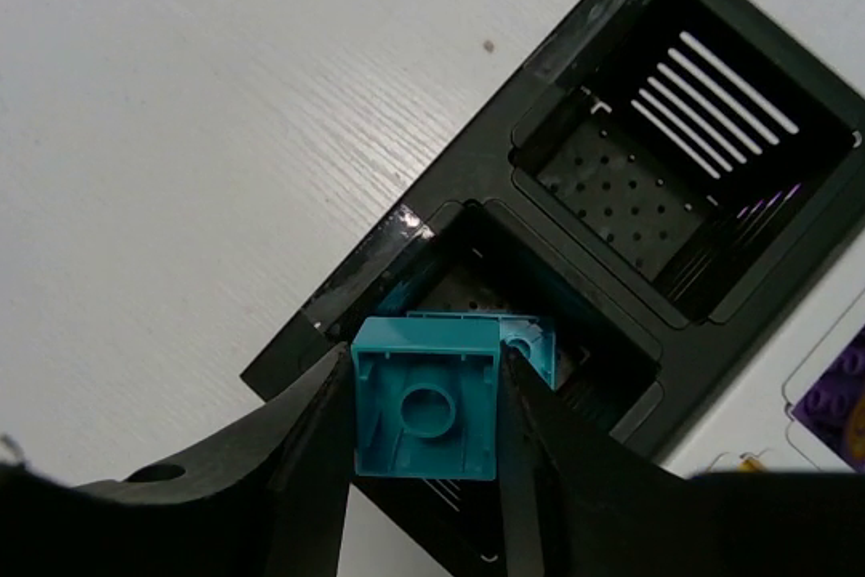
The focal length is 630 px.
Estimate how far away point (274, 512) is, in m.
0.074
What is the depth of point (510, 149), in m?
0.188
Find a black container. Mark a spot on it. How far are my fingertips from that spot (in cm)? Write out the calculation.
Where the fingertips would meet: pixel (428, 359), depth ≈ 14.9 cm
Black container: pixel (670, 167), depth ≈ 29.1 cm
Ahead = object depth − fingertip depth = 29.1 − 14.9 = 14.2 cm
Right of the fingertips ≈ 10.6 cm
Down from the fingertips ≈ -7.3 cm
Straight-line distance = √(ahead² + right² + down²) = √(14.2² + 10.6² + (-7.3)²) = 19.2 cm
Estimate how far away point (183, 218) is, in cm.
31.8
